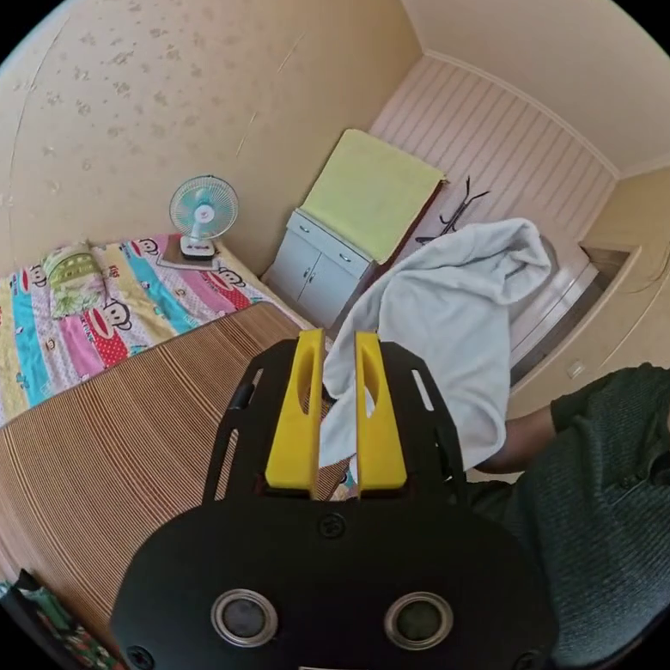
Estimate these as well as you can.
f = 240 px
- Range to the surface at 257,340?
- 42.8 inches
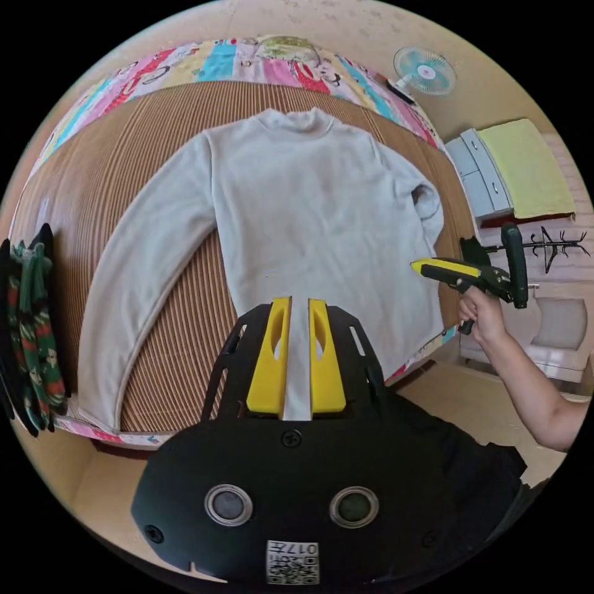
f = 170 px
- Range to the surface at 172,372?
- 9.0 inches
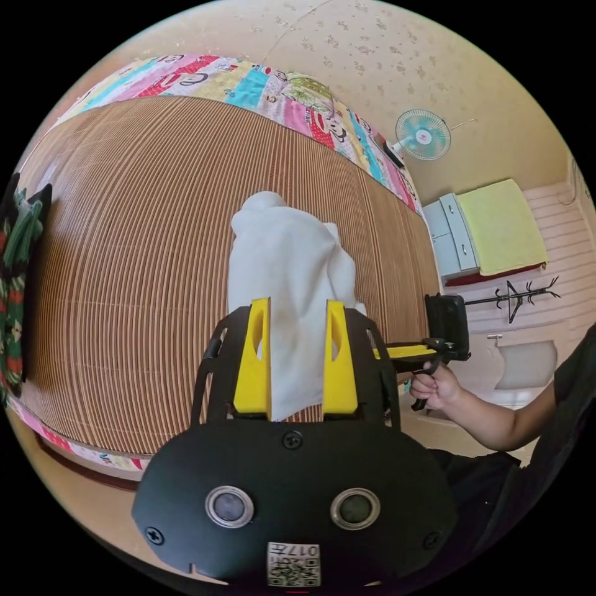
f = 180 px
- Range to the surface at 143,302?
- 7.8 inches
